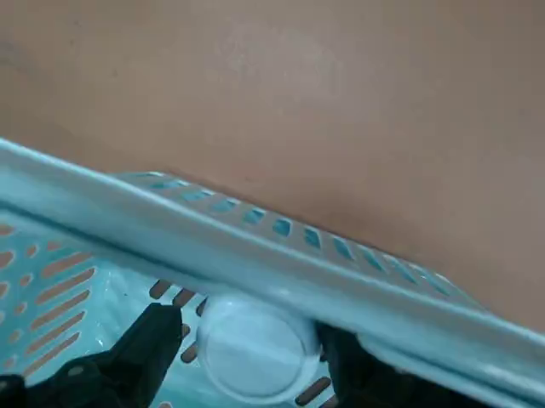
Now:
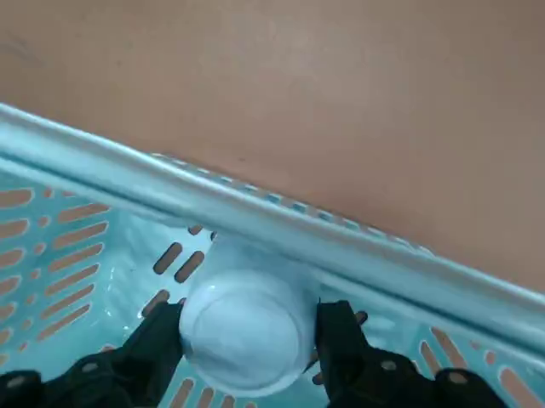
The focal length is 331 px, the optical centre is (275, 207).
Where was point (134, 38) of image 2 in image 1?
[133, 47]
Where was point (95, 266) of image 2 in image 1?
[87, 292]
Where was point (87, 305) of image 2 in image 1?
[76, 334]
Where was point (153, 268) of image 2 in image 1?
[150, 292]
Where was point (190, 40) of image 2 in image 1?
[194, 51]
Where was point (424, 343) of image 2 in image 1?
hidden
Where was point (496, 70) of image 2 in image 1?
[515, 92]
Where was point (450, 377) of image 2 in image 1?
on the gripper
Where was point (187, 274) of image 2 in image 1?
[187, 300]
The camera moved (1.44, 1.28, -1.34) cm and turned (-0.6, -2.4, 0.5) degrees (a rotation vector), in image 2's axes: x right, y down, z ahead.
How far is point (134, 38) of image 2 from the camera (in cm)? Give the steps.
Same point in image 1: (133, 47)
Lens distortion: small
With the camera's turn undone = (133, 47) rotated by (0.6, 2.4, -0.5) degrees = (147, 47)
Disparity in x = 147 − 134 = 13 px
Pixels from centre = 147 − 275 = -128 px
Depth = (focal length × move right − pixels from centre × move ahead) / disparity = (331 × 1.44 − (-128) × (-1.34)) / 13 = (476.64 − 171.52) / 13 = 305.12 / 13 = 23.5 cm
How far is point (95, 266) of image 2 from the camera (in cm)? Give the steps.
Same point in image 1: (87, 292)
Lens distortion: small
With the camera's turn undone = (87, 292) rotated by (0.6, 2.4, -0.5) degrees = (106, 288)
Disparity in y = 288 − 266 = 22 px
Pixels from centre = 288 − 207 = 81 px
Depth = (focal length × move down − pixels from centre × move ahead) / disparity = (331 × 1.28 − 81 × (-1.34)) / 22 = (423.68 − (-108.54)) / 22 = 532.22 / 22 = 24.2 cm
